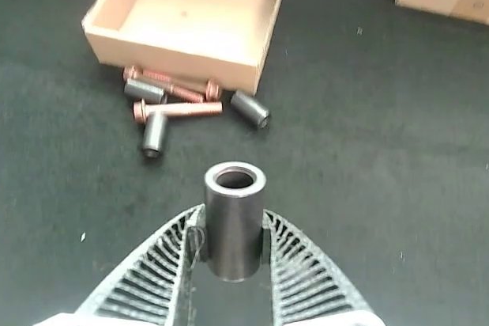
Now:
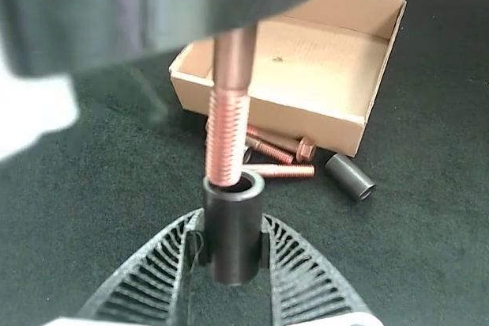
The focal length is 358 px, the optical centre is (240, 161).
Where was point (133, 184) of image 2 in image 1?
[61, 131]
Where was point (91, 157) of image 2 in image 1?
[13, 111]
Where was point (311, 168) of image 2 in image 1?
[219, 105]
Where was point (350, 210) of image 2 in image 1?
[252, 134]
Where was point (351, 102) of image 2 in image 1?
[249, 48]
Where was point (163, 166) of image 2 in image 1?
[87, 113]
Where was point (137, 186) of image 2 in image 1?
[64, 132]
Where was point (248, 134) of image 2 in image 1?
[163, 80]
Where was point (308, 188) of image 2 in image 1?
[218, 120]
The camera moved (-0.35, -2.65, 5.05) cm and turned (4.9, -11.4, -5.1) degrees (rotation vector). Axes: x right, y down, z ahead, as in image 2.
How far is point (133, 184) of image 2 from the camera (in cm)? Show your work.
Same point in image 1: (61, 131)
Lens distortion: small
With the camera's turn undone = (61, 131) rotated by (-4.9, 11.4, 5.1) degrees = (145, 151)
Parallax in y = 151 - 184 = -33 px
Pixels from centre = 151 - 161 = -10 px
Depth = (focal length × move down - pixels from centre × move ahead) / parallax = (358 × (-2.65) - (-10) × 5.05) / (-33) = (-948.7 - (-50.5)) / (-33) = -898.2 / (-33) = 27.2 cm
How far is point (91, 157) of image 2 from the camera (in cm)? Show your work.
Same point in image 1: (13, 111)
Lens distortion: small
With the camera's turn undone = (13, 111) rotated by (-4.9, 11.4, 5.1) degrees = (108, 130)
Parallax in y = 130 - 157 = -27 px
Pixels from centre = 130 - 161 = -31 px
Depth = (focal length × move down - pixels from centre × move ahead) / parallax = (358 × (-2.65) - (-31) × 5.05) / (-27) = (-948.7 - (-156.55)) / (-27) = -792.15 / (-27) = 29.3 cm
